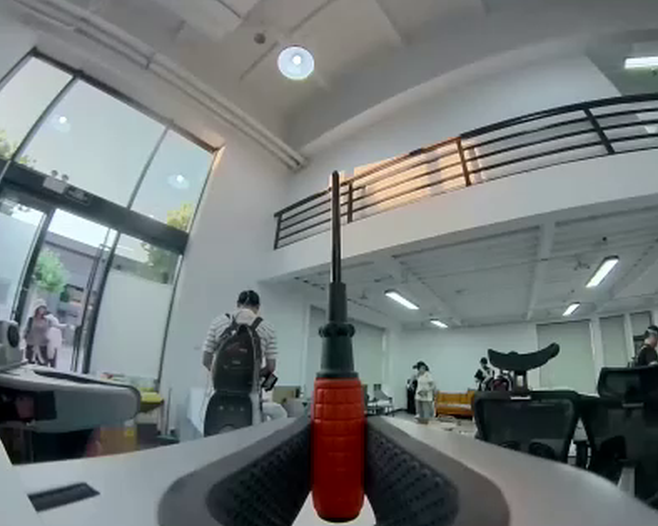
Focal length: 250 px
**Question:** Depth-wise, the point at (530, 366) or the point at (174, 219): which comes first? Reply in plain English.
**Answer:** Between the point at (530, 366) and the point at (174, 219), the one closer to the camera is the point at (530, 366).

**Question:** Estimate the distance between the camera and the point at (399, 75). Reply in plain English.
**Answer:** Along the camera's viewing axis, the point at (399, 75) is 3.32 m out.

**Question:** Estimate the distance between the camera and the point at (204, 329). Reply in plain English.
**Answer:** The point at (204, 329) is at a depth of 3.01 m.

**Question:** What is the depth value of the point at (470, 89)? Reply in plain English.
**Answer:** The distance from the camera to the point at (470, 89) is 2.81 m.

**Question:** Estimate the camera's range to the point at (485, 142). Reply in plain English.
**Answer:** The estimated depth of the point at (485, 142) from the camera is 2.41 m.

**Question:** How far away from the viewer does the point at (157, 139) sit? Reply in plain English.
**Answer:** The picture puts the point at (157, 139) at a depth of 3.20 m.

